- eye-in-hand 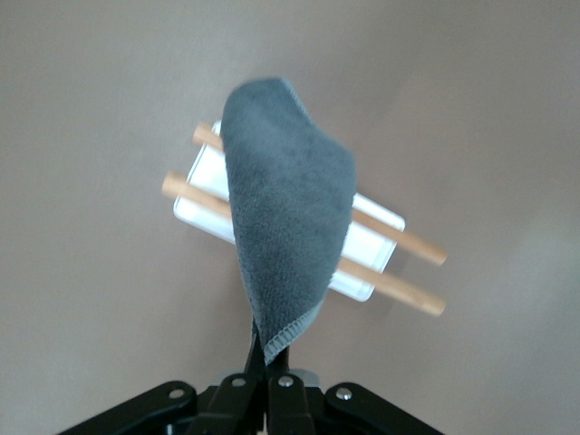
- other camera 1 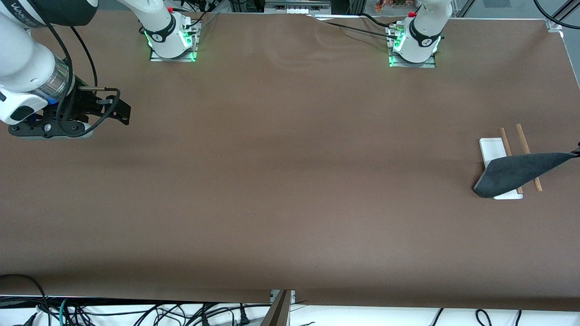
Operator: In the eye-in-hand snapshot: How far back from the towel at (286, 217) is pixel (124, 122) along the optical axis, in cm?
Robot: 16.9 centimetres
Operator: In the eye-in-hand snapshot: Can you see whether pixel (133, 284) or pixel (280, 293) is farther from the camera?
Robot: Pixel (133, 284)
